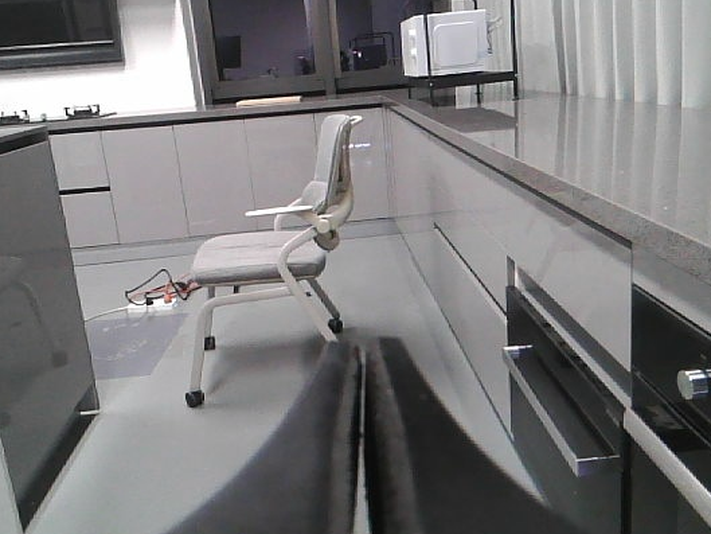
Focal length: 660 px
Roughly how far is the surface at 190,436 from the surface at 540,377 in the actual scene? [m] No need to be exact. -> 1.1
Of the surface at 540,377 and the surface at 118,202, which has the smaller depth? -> surface at 540,377
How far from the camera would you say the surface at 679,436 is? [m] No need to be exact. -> 0.8
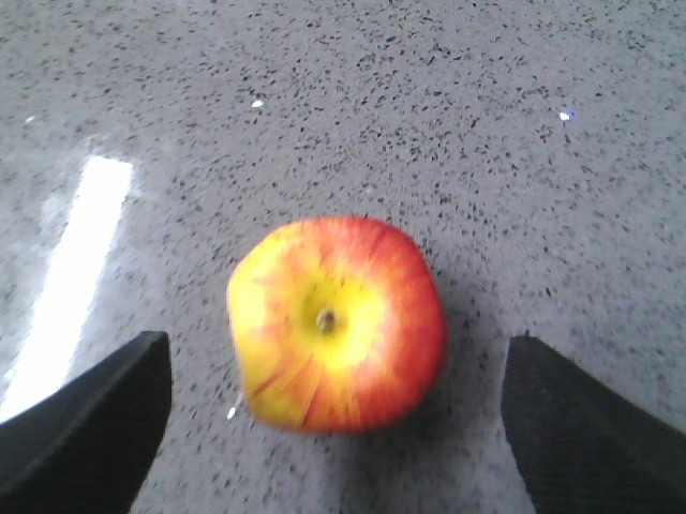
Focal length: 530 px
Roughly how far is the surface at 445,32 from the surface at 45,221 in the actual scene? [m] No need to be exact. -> 0.2
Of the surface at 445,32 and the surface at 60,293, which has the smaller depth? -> surface at 60,293
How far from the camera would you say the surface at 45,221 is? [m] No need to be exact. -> 0.2
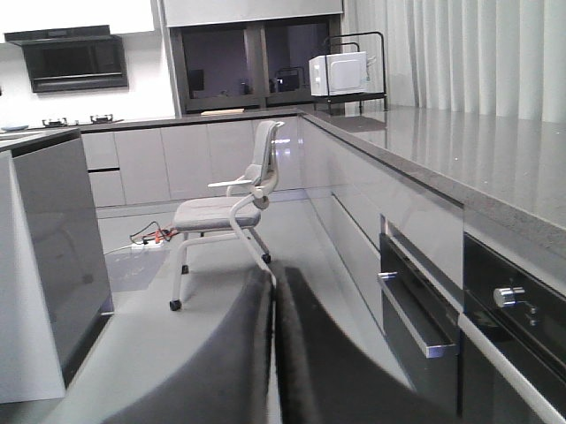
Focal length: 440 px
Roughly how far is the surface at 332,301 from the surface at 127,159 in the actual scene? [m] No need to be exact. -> 2.6
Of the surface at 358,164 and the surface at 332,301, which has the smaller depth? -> surface at 358,164
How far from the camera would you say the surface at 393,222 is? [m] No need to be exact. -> 1.3
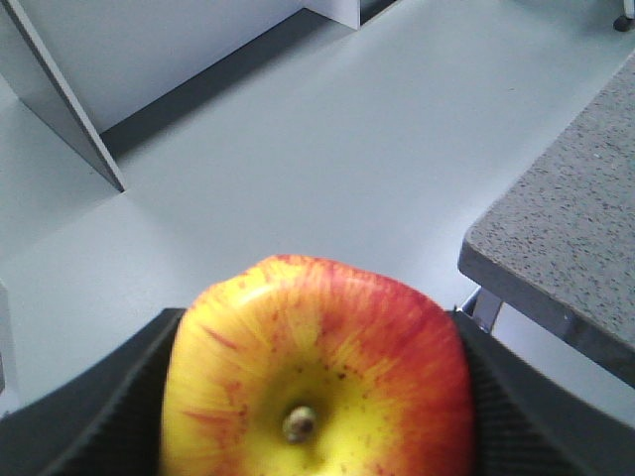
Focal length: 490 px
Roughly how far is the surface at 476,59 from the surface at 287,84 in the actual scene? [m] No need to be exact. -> 0.7
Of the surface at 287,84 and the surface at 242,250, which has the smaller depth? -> surface at 242,250
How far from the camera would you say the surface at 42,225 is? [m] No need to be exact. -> 1.5
